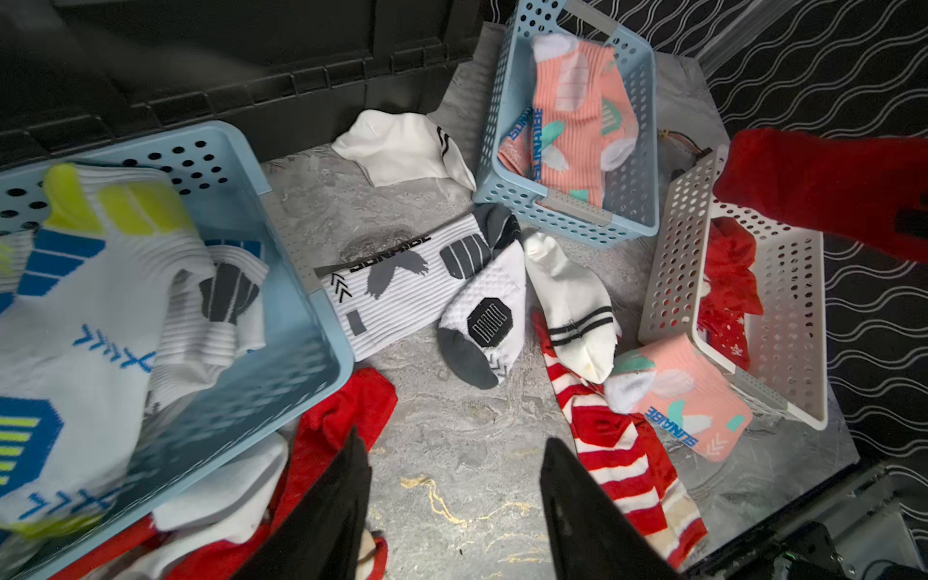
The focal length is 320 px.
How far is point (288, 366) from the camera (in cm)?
28.4
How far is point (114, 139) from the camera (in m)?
0.204
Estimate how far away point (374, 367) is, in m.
0.311
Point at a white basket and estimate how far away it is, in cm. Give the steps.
Position in the image: (784, 381)
Endpoints: (653, 263), (824, 298)
Apparent span = sqrt((824 - 653)**2 + (298 - 263)**2) = 175 px
Physical span ~ 22.5 cm
Depth = focal length * physical span / apparent span = 320 * 22.5 / 175 = 41.1 cm
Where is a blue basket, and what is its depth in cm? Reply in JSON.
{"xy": [288, 375], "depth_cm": 28.2}
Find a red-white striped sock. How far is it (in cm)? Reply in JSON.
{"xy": [620, 450], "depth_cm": 35.0}
